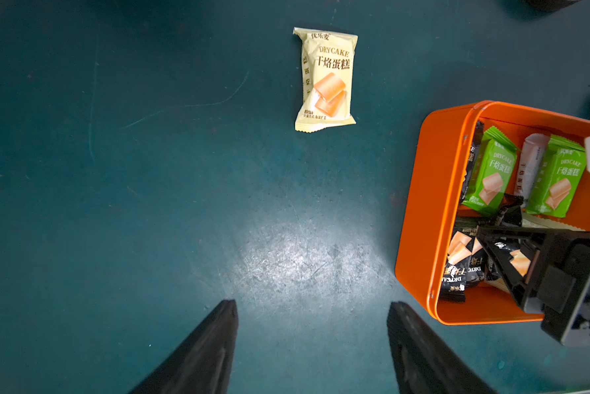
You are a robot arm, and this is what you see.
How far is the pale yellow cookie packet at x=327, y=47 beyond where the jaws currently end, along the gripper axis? approximately 14.6 cm
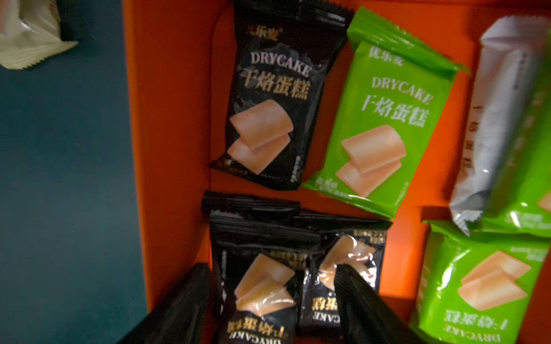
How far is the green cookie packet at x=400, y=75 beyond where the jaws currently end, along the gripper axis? approximately 2.7 cm
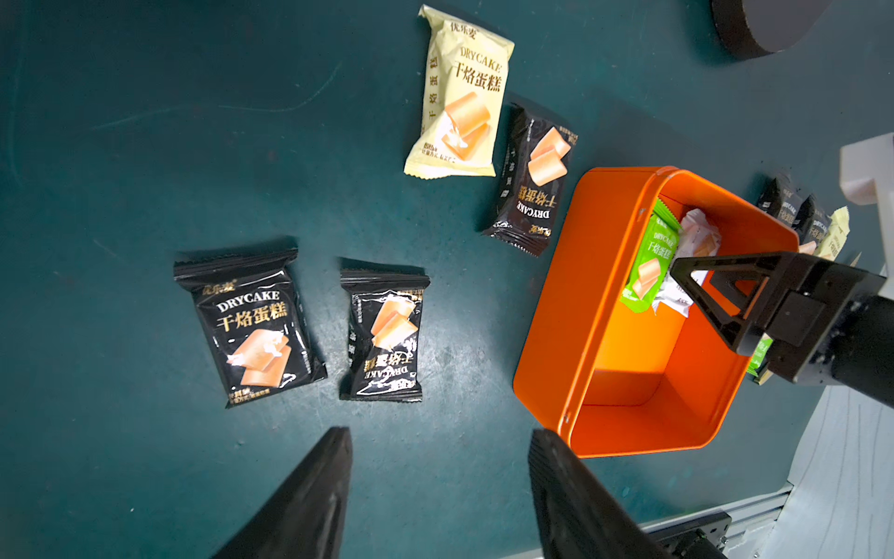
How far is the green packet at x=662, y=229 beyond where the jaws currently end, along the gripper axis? approximately 17.1 cm
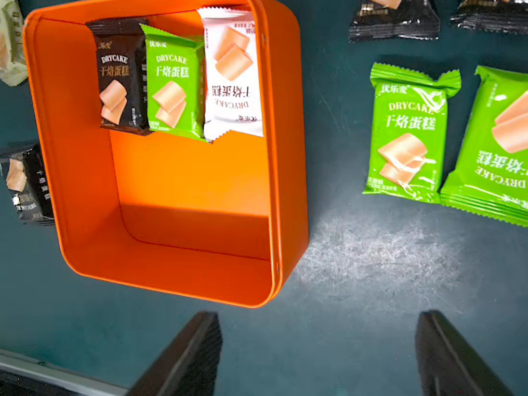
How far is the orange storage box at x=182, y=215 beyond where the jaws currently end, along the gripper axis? approximately 16.9 cm
